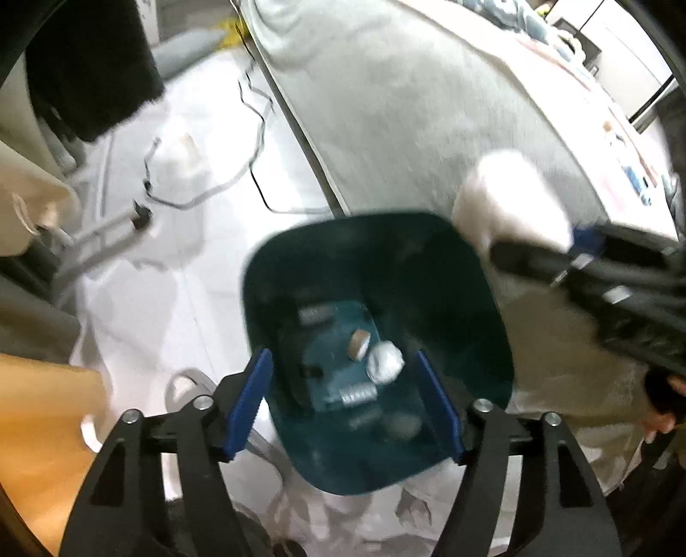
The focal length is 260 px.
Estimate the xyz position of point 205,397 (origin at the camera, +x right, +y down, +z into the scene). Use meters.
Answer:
(-0.045, 0.038, 0.073)

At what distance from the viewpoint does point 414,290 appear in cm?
34.9

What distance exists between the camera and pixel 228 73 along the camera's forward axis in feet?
2.151

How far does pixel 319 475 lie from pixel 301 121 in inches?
23.01

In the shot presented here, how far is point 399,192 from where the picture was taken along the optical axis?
29.2 cm

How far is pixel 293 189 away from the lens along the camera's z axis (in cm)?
54.4

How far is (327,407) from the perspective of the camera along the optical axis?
0.407m

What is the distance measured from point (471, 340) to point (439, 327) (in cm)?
6.2

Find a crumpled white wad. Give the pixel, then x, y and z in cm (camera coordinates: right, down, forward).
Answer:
[385,363], at (7.2, 12.9, 41.0)

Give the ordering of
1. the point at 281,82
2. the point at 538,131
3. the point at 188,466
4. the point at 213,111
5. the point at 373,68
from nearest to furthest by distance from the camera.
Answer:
the point at 188,466 < the point at 538,131 < the point at 373,68 < the point at 281,82 < the point at 213,111

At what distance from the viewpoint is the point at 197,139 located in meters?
0.540

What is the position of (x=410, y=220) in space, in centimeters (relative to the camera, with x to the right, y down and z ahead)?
(6.8, -6.2, 24.6)

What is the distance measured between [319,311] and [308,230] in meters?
0.249

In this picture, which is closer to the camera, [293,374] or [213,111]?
[293,374]

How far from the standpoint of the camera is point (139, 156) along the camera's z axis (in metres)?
0.490

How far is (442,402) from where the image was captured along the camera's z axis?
77 millimetres

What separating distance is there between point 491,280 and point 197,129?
2.477 feet

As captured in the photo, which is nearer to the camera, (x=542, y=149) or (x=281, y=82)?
(x=542, y=149)
